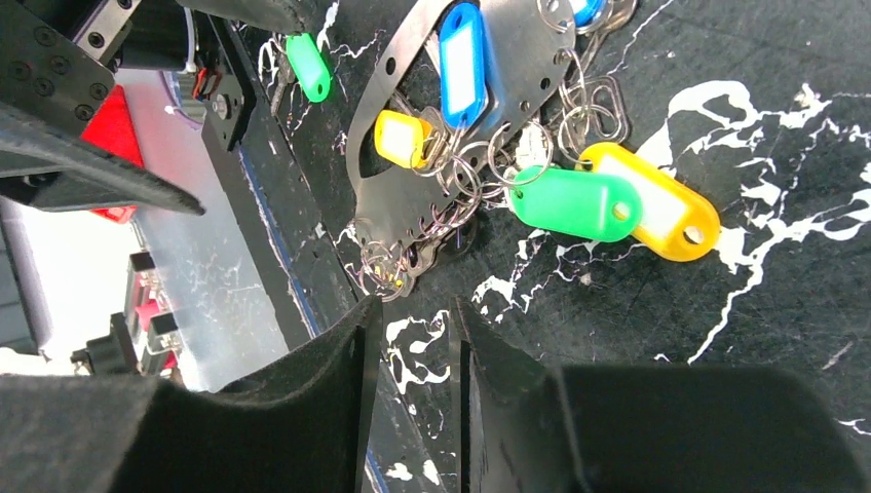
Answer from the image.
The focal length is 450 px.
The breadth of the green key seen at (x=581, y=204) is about 2.2 centimeters.
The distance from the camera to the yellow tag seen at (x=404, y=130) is 19.8 centimeters.
